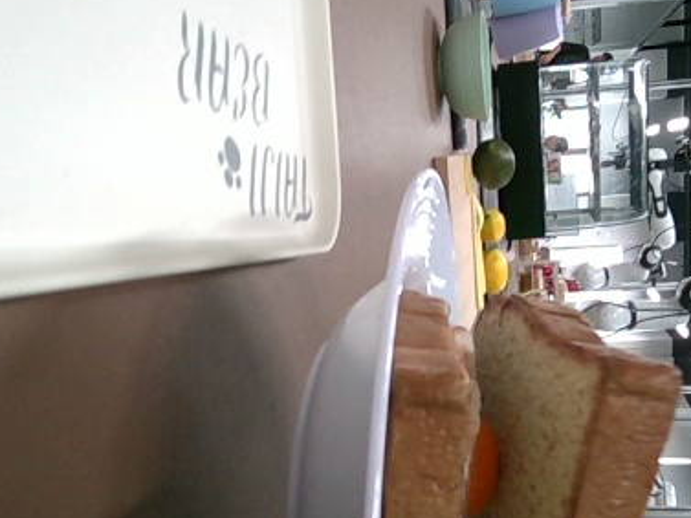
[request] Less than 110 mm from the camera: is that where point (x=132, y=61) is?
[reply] no
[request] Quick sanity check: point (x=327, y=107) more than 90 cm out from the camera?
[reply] no
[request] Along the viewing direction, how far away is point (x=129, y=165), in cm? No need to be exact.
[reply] roughly 21 cm
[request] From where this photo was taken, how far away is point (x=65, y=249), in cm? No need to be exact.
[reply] roughly 18 cm
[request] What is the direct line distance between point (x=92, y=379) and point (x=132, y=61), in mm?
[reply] roughly 93 mm
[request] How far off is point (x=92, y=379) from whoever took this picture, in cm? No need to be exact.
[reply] roughly 19 cm
